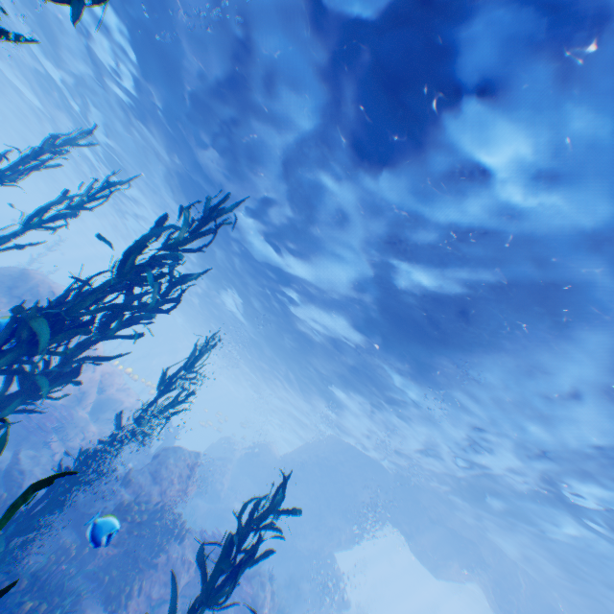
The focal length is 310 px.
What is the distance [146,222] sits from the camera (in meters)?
24.2

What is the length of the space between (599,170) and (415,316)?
610 centimetres

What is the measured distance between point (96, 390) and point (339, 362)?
13026 millimetres

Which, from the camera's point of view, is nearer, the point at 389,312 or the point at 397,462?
the point at 389,312

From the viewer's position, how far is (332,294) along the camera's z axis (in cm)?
1311

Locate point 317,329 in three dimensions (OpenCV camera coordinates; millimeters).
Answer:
(540, 1209, 16469)

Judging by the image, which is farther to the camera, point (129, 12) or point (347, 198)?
point (129, 12)

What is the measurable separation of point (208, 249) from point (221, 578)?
1611cm

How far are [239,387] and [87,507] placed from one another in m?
43.2

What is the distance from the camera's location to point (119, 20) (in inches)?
416

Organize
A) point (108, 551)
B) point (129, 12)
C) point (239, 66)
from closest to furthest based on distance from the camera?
point (239, 66)
point (108, 551)
point (129, 12)

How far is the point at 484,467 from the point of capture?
14375mm

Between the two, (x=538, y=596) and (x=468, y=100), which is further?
(x=538, y=596)

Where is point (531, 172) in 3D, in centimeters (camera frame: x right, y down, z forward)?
(418, -252, 573)

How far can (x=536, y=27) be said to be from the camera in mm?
4535

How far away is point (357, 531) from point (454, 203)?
88.6 feet

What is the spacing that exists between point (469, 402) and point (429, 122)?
391 inches

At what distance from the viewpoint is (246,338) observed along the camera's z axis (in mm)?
27547

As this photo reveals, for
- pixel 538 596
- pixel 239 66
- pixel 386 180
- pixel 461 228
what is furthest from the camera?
pixel 538 596

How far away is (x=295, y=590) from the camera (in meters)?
21.6

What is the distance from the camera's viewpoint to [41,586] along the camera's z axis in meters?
7.20

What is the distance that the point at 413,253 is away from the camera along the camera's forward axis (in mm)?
8828

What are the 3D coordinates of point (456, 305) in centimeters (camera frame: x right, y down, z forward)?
(439, -4, 904)
